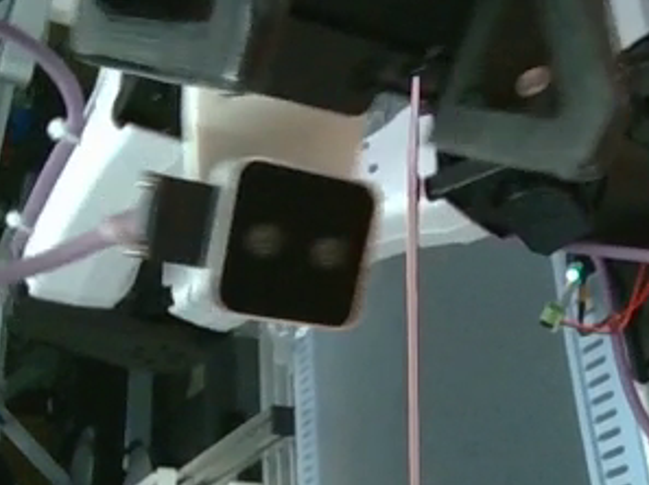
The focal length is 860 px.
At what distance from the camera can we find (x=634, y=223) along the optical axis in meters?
0.441

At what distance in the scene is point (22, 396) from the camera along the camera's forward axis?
3.379 m

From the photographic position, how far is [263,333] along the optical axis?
0.949m

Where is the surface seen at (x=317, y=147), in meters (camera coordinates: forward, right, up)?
(0.238, -0.001, 0.025)

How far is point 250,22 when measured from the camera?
12.7 centimetres

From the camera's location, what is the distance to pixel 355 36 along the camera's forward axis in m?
0.209

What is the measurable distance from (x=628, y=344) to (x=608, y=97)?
0.344m

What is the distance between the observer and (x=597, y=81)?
6.12 inches

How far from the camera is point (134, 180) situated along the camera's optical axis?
14.95 inches

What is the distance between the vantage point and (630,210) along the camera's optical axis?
435 millimetres

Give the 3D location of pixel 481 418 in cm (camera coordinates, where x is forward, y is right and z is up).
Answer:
(58.3, 11.0, -12.2)

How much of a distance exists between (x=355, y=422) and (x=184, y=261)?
53.4cm

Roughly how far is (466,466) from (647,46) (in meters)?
0.301

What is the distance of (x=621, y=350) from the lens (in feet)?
1.524

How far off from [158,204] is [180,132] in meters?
0.126

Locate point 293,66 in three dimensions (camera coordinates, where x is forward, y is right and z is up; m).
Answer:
(0.210, -0.007, 0.041)
